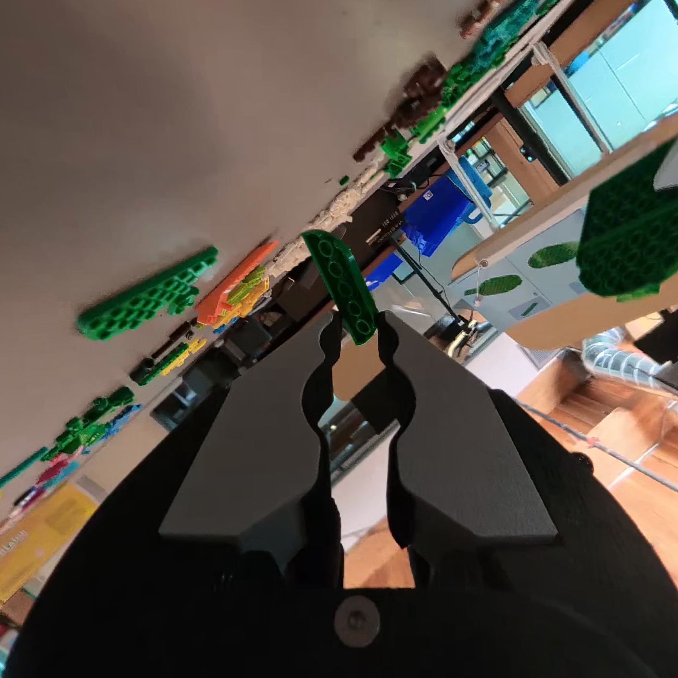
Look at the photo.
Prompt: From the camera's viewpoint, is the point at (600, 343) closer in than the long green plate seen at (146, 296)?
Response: no

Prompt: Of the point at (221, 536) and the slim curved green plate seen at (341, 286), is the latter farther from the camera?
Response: yes

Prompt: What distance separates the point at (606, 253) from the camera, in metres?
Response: 0.161 m

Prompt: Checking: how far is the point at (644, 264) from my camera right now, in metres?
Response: 0.142 m

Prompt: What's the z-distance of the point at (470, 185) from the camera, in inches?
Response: 20.2 in

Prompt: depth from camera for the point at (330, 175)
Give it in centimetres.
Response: 24.1 cm

